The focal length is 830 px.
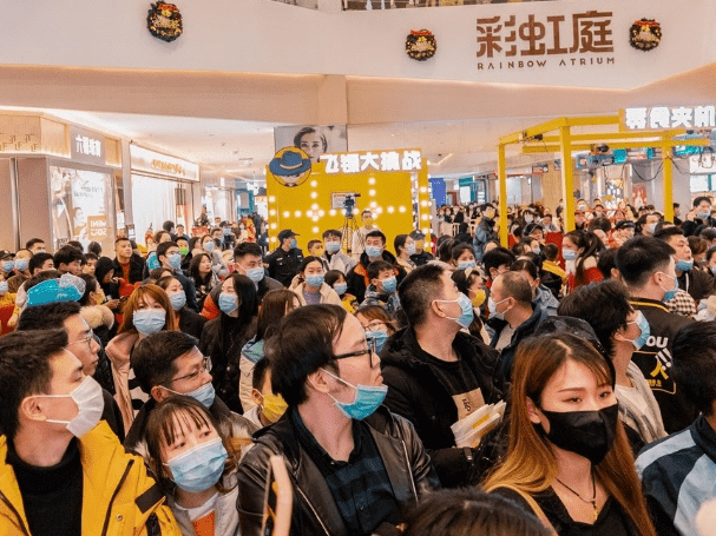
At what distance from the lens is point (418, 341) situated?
3.72 meters

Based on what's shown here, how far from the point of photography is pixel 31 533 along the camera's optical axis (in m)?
2.23

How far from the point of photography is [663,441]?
8.08 ft

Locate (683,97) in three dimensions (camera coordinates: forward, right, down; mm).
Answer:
(15031, 5777, -3084)

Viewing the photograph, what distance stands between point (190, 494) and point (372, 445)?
56 cm

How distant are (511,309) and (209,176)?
31.8 metres

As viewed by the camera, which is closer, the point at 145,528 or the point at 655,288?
the point at 145,528

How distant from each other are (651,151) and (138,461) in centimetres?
1665

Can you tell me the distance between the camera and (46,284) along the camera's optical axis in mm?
4132

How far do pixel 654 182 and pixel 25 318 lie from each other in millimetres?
23841

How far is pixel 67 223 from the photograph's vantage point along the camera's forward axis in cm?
1385

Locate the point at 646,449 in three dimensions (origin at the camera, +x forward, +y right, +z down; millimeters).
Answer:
(2479, 817, 511)

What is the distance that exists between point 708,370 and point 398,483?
3.01 feet

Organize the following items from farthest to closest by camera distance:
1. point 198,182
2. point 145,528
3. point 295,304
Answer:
1. point 198,182
2. point 295,304
3. point 145,528

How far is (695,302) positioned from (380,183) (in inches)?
246

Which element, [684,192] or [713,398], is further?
[684,192]

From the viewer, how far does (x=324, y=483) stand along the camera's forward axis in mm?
2357

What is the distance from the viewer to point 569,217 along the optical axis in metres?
12.9

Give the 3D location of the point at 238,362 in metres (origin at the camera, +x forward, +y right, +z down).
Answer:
(5.43, -0.79, 0.61)

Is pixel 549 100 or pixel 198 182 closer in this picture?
pixel 549 100

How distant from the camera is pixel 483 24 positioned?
46.2 feet

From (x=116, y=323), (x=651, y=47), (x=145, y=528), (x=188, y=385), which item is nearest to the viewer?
(x=145, y=528)

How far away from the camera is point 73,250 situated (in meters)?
7.83
